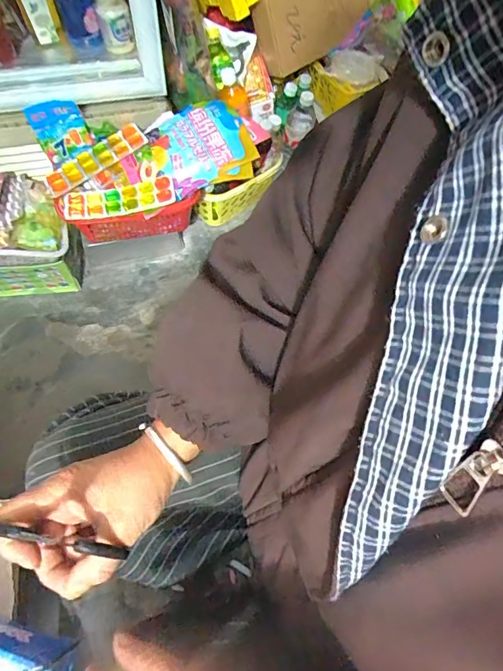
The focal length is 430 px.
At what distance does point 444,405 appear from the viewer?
14.6 cm

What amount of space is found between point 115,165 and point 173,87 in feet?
0.605

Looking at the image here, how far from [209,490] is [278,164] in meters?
0.815

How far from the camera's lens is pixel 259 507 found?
1.192ft

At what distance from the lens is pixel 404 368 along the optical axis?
0.535 feet

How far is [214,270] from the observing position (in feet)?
1.146

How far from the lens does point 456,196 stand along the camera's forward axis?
153 millimetres

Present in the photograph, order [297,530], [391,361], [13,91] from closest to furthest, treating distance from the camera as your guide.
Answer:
[391,361]
[297,530]
[13,91]

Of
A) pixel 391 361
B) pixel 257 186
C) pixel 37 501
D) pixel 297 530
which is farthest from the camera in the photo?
pixel 257 186

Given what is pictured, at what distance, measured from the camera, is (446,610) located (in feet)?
0.509

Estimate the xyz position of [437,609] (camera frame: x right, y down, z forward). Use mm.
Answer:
(68, 100, 158)

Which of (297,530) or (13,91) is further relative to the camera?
(13,91)

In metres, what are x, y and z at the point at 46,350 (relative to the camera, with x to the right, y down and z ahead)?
(-0.411, 0.030, 0.868)

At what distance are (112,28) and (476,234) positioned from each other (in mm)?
892

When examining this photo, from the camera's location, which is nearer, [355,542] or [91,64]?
[355,542]

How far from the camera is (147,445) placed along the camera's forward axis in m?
0.329

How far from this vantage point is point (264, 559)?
0.350m

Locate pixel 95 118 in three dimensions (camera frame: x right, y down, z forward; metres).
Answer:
(-0.298, -0.414, 0.826)

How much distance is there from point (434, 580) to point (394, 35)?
1147 millimetres

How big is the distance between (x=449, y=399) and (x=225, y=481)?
0.984 feet

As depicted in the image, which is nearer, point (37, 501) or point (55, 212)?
point (37, 501)

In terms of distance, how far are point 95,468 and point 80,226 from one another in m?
0.641

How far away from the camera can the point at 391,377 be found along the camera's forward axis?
0.551ft
